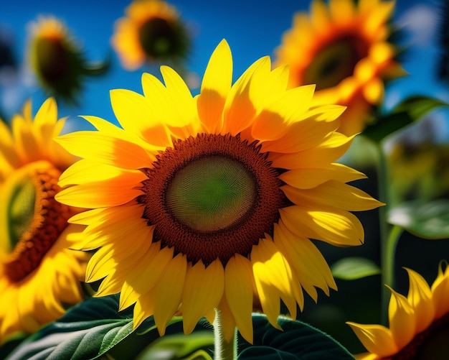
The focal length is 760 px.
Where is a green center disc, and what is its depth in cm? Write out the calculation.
Position in the image: (211, 193)
Opposite edges: (167, 204), (254, 183)
Size in pixels = √((254 − 167)² + (204 − 183)²) = 89 px
True size ≈ 6.6 cm
Depth = focal length × true size / size in pixels = 760 × 6.6 / 89 = 56.4 cm
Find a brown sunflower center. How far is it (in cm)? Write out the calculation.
Position in the image: (212, 197)
Opposite edges: (140, 202), (280, 190)
Size in pixels = √((280 − 140)² + (202 − 190)²) = 141 px
True size ≈ 10.3 cm
Depth = focal length × true size / size in pixels = 760 × 10.3 / 141 = 55.5 cm
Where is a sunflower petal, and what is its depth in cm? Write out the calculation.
Position in the image: (215, 88)
Opposite edges: (208, 131), (224, 40)
Size in pixels = √((224 − 208)² + (131 − 40)²) = 92 px
True size ≈ 6.4 cm
Depth = focal length × true size / size in pixels = 760 × 6.4 / 92 = 52.9 cm
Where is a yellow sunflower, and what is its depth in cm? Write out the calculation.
Position in the image: (214, 195)
Opposite edges: (57, 198), (361, 175)
Size in pixels = √((361 − 57)² + (198 − 175)²) = 305 px
True size ≈ 21.9 cm
Depth = focal length × true size / size in pixels = 760 × 21.9 / 305 = 54.6 cm
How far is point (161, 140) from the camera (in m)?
0.544
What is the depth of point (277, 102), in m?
0.534
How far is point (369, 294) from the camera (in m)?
0.641
